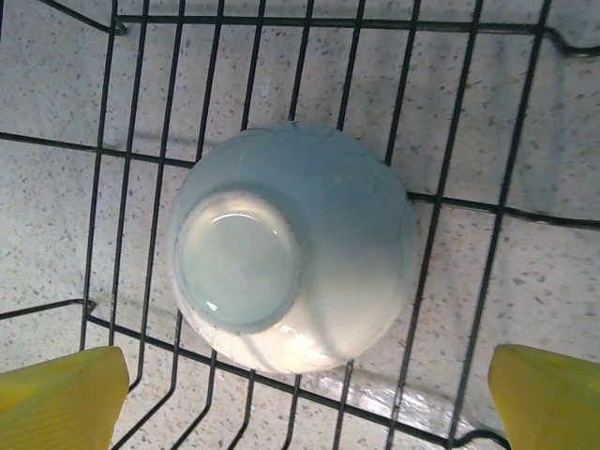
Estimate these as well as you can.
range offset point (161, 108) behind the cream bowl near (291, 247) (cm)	12
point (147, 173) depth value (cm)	25
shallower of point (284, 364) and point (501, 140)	point (284, 364)
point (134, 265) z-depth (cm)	25
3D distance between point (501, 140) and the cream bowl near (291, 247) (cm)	12
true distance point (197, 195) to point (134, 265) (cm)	14
